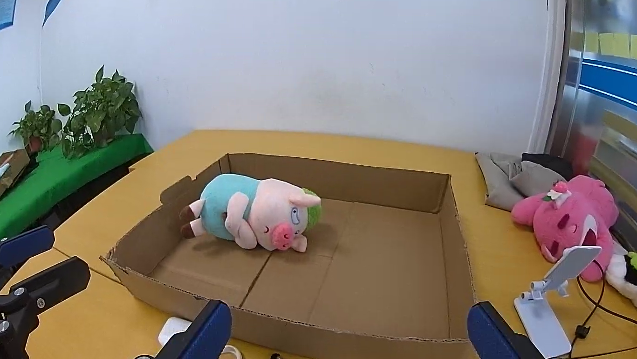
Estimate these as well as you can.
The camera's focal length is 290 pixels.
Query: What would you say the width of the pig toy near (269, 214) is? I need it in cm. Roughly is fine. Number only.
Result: 10
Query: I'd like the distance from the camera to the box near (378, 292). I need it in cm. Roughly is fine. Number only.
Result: 37
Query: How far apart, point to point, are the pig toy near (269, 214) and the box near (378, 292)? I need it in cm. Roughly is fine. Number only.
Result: 18
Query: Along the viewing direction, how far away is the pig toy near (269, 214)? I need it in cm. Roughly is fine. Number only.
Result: 40
